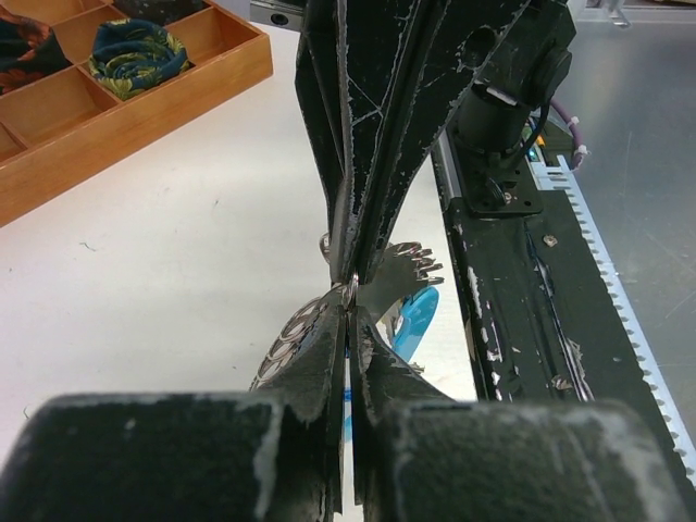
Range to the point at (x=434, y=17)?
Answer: 3.7 inches.
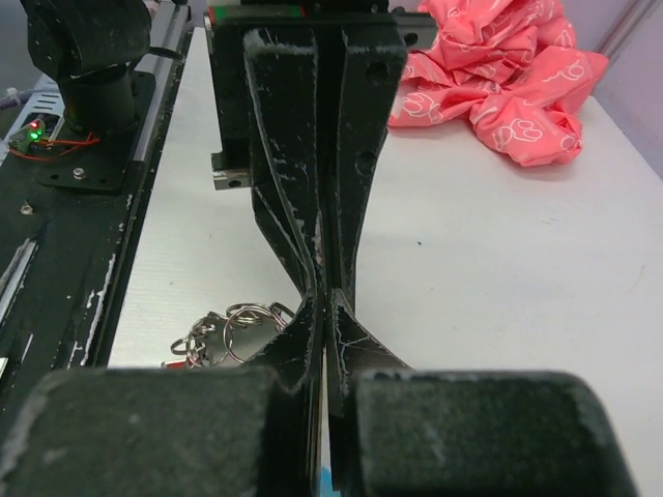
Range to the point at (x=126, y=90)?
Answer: 15.3 inches.
